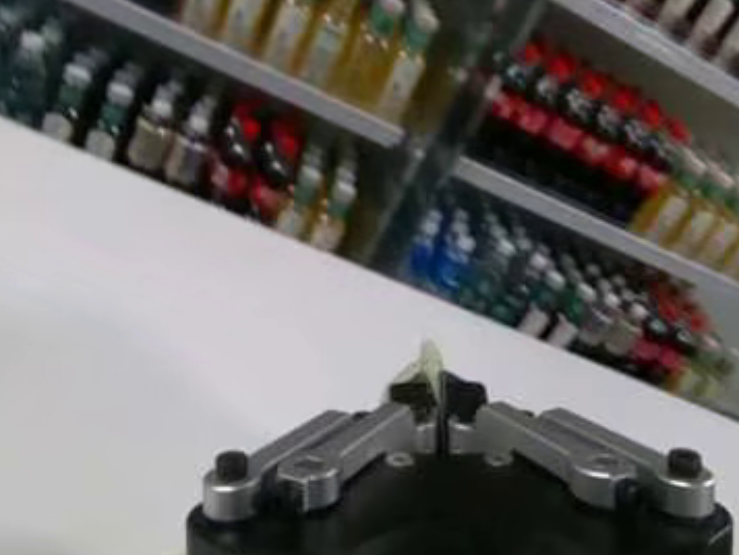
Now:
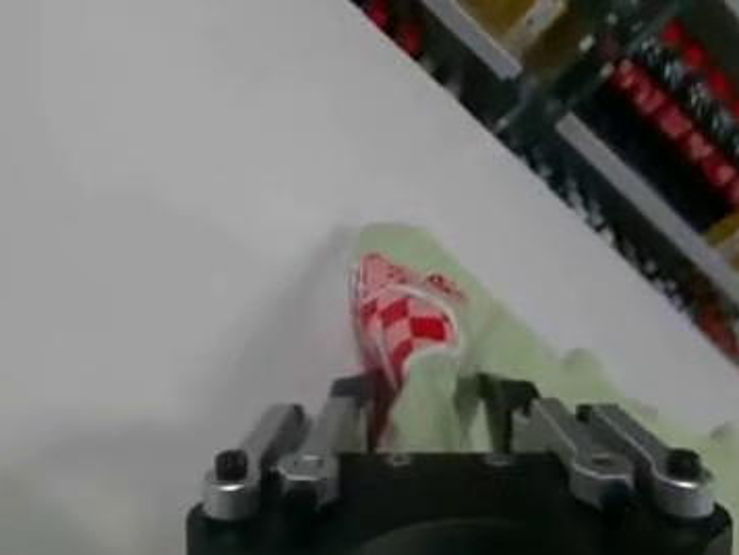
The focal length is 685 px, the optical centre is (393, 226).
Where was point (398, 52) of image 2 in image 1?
[230, 219]
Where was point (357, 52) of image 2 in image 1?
[177, 247]
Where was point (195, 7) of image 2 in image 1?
out of view
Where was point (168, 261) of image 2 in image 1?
out of view
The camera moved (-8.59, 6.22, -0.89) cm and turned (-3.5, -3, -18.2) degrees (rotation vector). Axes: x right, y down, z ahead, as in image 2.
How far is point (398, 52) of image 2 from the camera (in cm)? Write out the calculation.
Match in image 1: (230, 219)
Lens distortion: small
With the camera's turn undone = (230, 219) rotated by (3.5, 3, 18.2) degrees = (283, 133)
Shift in x = 283 − 398 = -115 px
Pixels from centre = 283 − 393 = -110 px
Depth = (focal length × move right − pixels from centre × move ahead) ÷ shift = (685 × (-8.59) − (-110) × (-0.89)) ÷ (-115) = (-5884.15 − 97.9) ÷ (-115) = -5982.05 ÷ (-115) = 52.0 cm
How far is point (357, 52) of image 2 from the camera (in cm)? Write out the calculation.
Match in image 1: (177, 247)
Lens distortion: small
With the camera's turn undone = (177, 247) rotated by (3.5, 3, 18.2) degrees = (225, 144)
Shift in x = 225 − 357 = -132 px
Pixels from centre = 225 − 393 = -168 px
Depth = (focal length × move right − pixels from centre × move ahead) ÷ shift = (685 × (-8.59) − (-168) × (-0.89)) ÷ (-132) = (-5884.15 − 149.52) ÷ (-132) = -6033.67 ÷ (-132) = 45.7 cm
